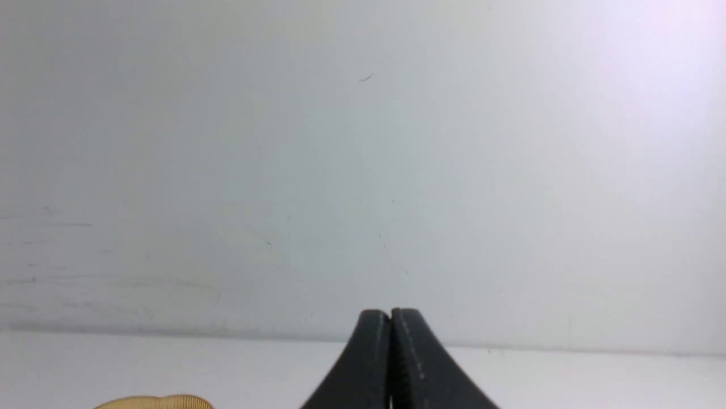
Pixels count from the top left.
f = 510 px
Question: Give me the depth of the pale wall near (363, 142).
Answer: 68.2 cm

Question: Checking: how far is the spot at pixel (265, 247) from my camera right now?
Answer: 73.3 cm

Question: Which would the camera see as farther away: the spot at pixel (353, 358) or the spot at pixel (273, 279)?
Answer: The spot at pixel (273, 279)

